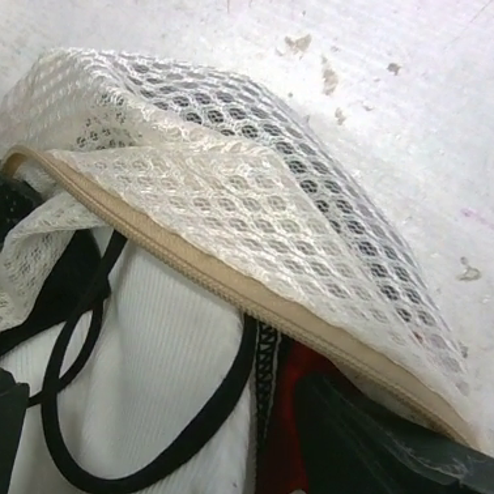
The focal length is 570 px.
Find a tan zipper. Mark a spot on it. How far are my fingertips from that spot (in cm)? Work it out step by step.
Where the fingertips would meet: pixel (156, 382), depth ≈ 14.9 cm
Tan zipper: pixel (216, 277), depth ≈ 10.9 cm
Ahead = object depth − fingertip depth = 10.9 − 14.9 = -4.0 cm
Right of the fingertips ≈ 1.2 cm
Down from the fingertips ≈ -2.5 cm
Total distance = √(ahead² + right² + down²) = √((-4.0)² + 1.2² + (-2.5)²) = 4.9 cm
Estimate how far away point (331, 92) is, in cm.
19.0
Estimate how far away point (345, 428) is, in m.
0.108
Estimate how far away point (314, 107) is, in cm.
19.2
